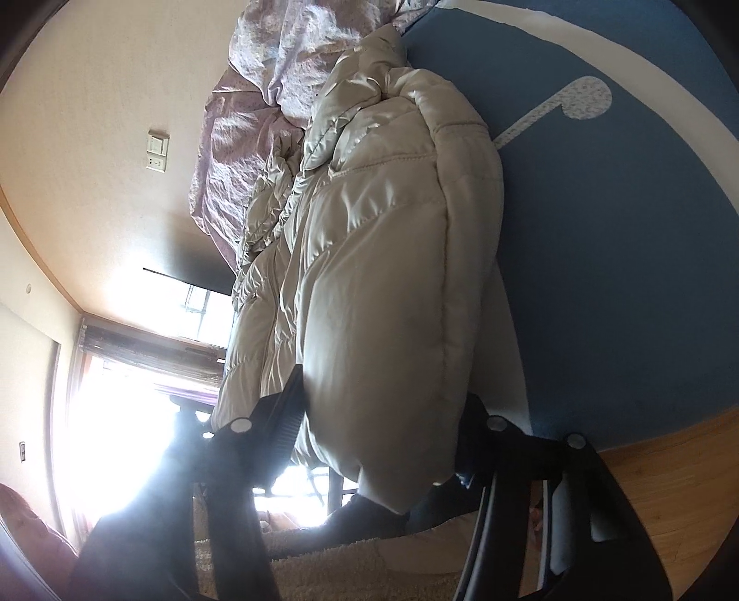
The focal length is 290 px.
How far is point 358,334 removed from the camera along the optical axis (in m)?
0.102

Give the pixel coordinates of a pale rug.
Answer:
(324, 569)

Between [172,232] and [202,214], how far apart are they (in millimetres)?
438

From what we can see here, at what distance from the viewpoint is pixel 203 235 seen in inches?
43.16

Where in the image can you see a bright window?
(139, 416)

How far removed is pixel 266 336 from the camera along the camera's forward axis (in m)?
0.295

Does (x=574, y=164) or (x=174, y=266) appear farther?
(x=174, y=266)

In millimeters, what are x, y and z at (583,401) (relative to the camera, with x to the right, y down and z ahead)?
(77, 36, 75)

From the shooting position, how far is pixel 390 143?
13.4 centimetres

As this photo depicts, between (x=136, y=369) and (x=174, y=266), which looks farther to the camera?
(x=136, y=369)

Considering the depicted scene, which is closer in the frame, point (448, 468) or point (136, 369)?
point (448, 468)

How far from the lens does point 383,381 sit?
0.312ft

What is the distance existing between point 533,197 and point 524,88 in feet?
0.258

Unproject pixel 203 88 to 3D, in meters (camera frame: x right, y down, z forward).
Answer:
(-0.436, -0.562, 0.496)

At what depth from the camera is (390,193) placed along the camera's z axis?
0.116m

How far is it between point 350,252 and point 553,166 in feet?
0.335

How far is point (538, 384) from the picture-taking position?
93 mm

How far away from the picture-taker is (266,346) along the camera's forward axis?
0.287 metres

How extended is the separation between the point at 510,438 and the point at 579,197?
0.318 ft

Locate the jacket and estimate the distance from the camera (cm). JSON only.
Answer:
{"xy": [393, 278], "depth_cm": 10.3}
